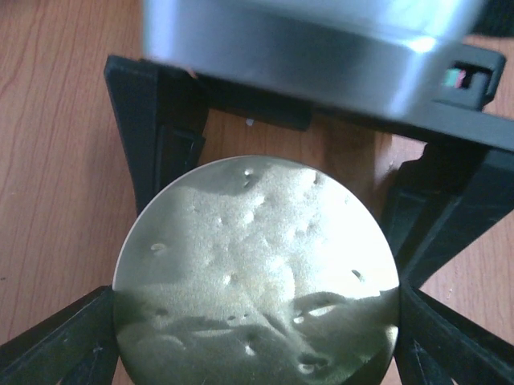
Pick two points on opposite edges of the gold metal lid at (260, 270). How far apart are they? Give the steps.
Actual span ≈ 8.0 cm
Opposite edges: (116, 270), (396, 270)
Span in the image = 396 - 116 = 280 px
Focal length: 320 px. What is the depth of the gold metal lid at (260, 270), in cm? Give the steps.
Distance from the camera = focal length × actual span / span in the image = 320 × 8.0 / 280 = 9.1 cm
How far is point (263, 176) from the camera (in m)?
0.094
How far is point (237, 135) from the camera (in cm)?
16.5
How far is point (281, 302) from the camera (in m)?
0.087
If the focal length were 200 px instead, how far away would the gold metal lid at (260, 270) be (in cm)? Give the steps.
Distance from the camera = focal length × actual span / span in the image = 200 × 8.0 / 280 = 5.7 cm
